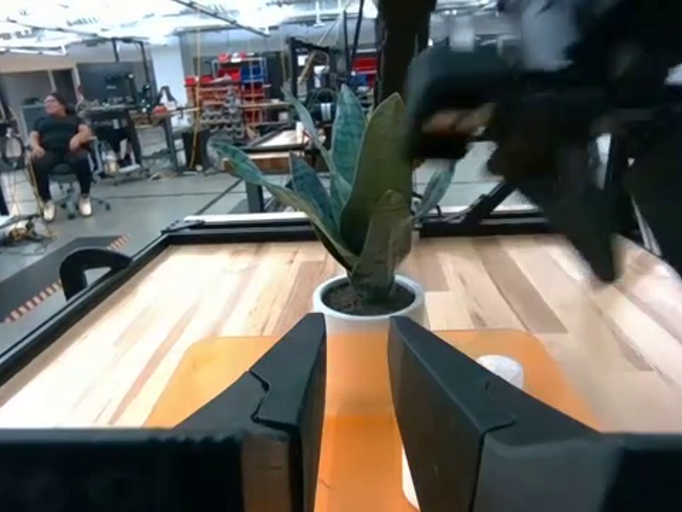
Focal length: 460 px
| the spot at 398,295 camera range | 38.0 centimetres |
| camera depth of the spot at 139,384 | 43.7 centimetres |
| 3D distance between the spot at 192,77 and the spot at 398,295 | 520.2 centimetres |
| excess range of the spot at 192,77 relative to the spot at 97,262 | 423.5 centimetres |
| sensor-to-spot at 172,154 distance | 507.3 centimetres |
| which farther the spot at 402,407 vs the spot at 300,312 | the spot at 300,312 |
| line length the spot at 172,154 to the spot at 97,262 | 479.8 centimetres |
